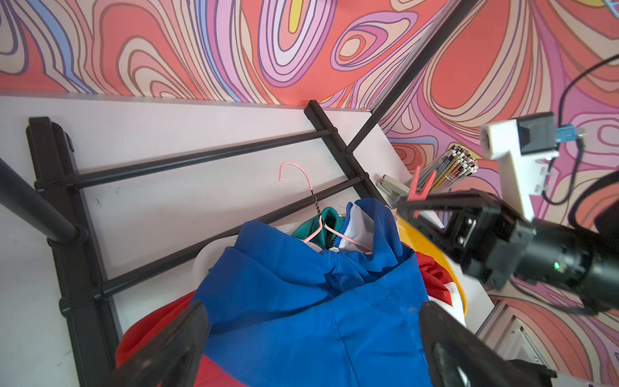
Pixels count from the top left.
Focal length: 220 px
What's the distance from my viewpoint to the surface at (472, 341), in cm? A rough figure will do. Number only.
7
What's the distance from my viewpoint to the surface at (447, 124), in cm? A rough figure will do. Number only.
68
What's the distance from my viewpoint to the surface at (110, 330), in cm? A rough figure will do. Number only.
25
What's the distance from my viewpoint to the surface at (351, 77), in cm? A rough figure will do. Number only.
71
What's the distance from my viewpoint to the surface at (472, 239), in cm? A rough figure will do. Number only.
22
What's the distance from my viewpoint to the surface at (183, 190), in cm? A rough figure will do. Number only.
40
